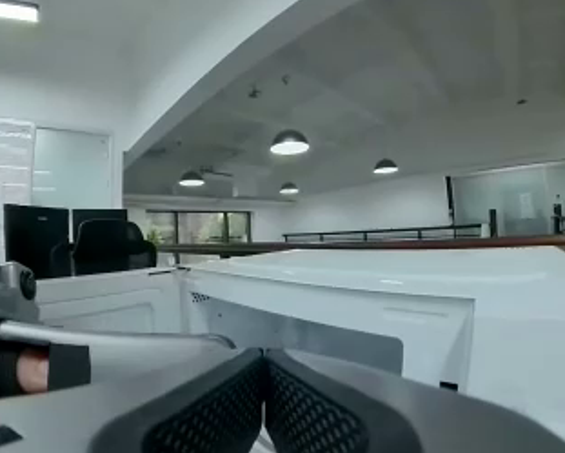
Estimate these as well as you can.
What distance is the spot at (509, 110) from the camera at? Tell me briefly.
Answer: Relative to the camera, the spot at (509, 110) sits at a depth of 13.1 ft.
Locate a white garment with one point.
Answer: There isn't a white garment in this view.
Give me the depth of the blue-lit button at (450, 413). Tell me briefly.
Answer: I can't tell, because I don't see any blue-lit button.
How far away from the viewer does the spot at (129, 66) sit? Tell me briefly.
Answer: The spot at (129, 66) sits 9.9 ft from the camera.
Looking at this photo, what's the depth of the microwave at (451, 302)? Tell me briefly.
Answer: The microwave at (451, 302) has a depth from the camera of 0.5 ft.
